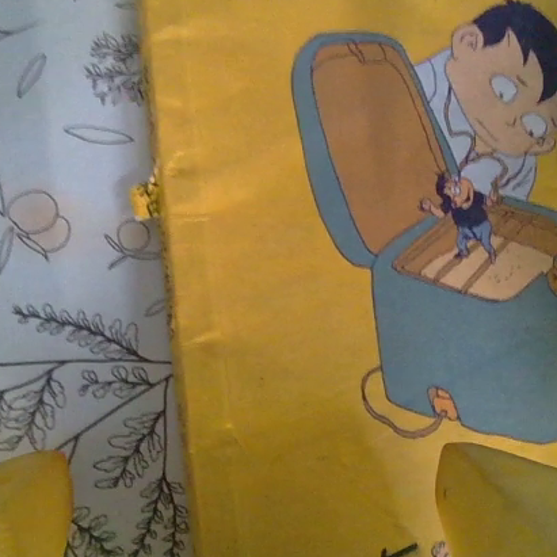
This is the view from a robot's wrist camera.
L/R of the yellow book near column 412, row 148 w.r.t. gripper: right
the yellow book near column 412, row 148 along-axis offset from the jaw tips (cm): 5.0
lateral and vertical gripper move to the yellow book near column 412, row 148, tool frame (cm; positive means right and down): 3.6, -4.7
